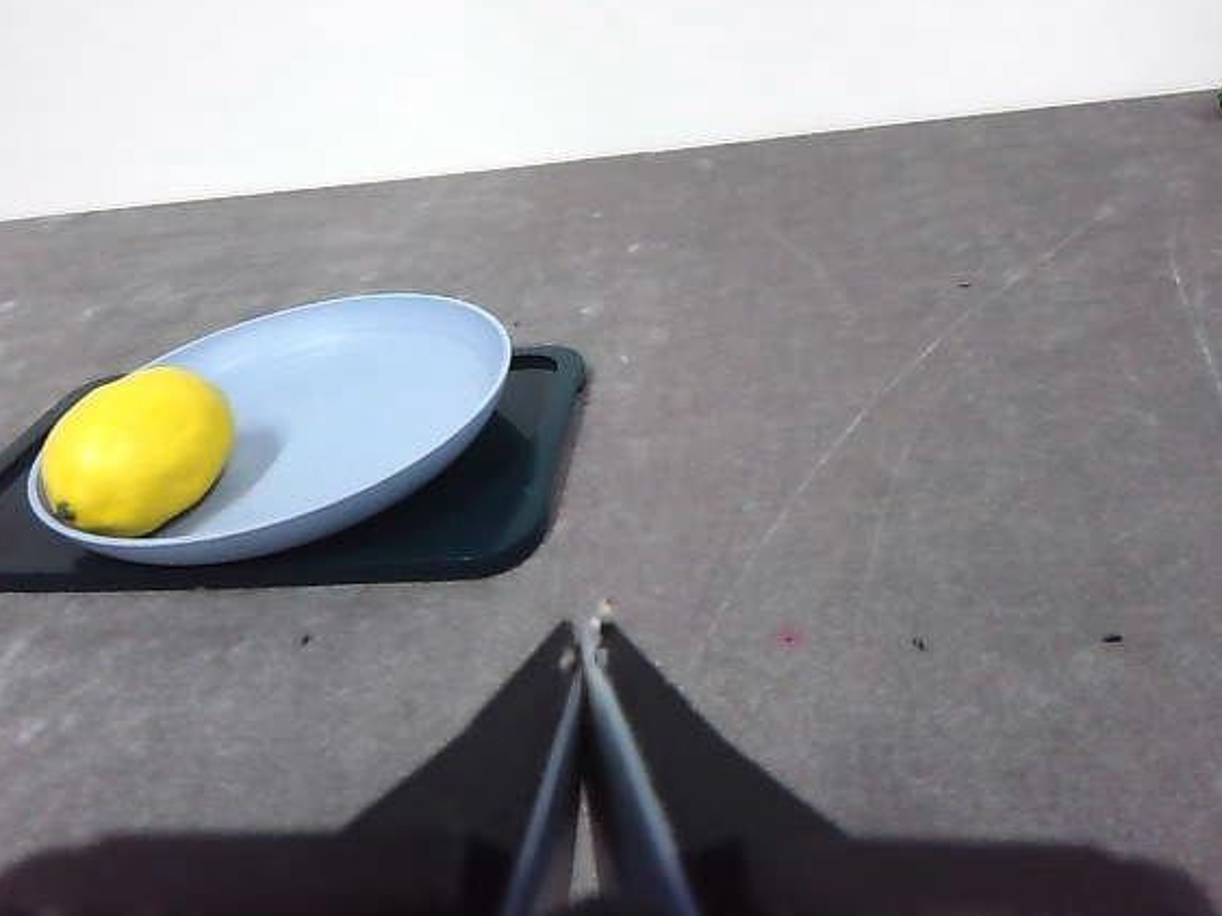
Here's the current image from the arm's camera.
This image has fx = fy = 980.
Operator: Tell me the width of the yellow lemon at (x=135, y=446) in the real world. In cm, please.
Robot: 7.5 cm
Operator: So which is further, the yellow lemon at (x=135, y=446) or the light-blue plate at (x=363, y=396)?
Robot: the light-blue plate
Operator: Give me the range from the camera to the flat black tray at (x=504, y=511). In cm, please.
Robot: 36.9 cm
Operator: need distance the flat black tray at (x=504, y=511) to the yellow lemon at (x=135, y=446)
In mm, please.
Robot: 135 mm
